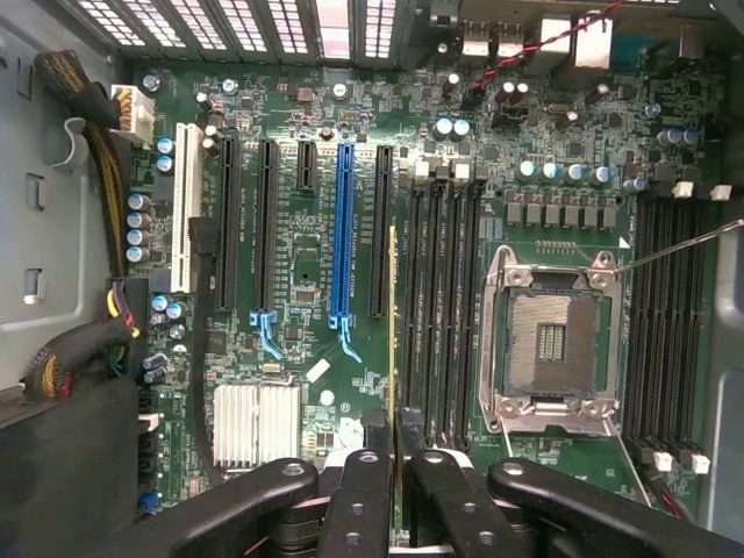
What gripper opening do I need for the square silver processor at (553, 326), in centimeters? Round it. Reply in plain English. A gripper closing on the square silver processor at (553, 326) needs an opening of about 5 centimeters.
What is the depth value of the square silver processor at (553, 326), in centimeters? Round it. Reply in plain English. In this image, the depth of the square silver processor at (553, 326) is roughly 25 centimeters.
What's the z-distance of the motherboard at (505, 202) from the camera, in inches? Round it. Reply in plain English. The estimated depth of the motherboard at (505, 202) from the camera is 10 inches.
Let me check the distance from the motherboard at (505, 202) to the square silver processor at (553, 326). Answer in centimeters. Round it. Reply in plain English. The 3D distance between the motherboard at (505, 202) and the square silver processor at (553, 326) comes to 7 centimeters.
